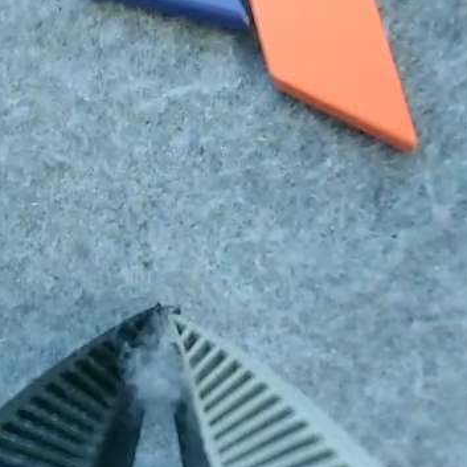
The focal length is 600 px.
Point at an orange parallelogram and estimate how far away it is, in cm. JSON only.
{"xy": [314, 5], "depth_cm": 12.8}
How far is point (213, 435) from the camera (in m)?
0.090
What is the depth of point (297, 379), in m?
0.132
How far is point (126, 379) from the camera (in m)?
0.109
